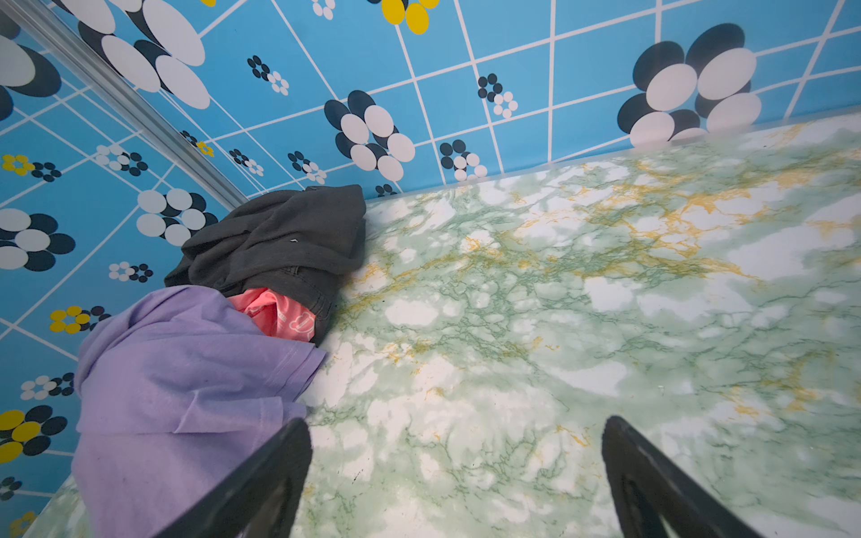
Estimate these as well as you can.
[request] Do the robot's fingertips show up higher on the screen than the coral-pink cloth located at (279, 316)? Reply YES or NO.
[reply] NO
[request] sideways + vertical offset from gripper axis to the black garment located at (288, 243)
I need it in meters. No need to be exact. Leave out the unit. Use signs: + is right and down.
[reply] [-0.24, 0.09]
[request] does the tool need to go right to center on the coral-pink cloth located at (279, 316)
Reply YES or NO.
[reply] NO
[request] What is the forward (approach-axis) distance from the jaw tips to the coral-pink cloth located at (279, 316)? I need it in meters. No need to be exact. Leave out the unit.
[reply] 0.26
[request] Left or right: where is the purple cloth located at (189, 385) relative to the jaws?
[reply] left
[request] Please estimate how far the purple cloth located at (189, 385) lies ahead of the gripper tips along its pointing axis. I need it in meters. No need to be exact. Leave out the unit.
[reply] 0.17
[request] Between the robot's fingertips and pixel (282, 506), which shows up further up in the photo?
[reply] the robot's fingertips
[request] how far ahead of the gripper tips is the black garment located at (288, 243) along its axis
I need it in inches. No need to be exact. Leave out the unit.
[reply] 14
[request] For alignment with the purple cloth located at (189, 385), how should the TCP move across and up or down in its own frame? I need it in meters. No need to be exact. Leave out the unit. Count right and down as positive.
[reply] [-0.27, 0.16]
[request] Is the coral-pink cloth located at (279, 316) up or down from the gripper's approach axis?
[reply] down
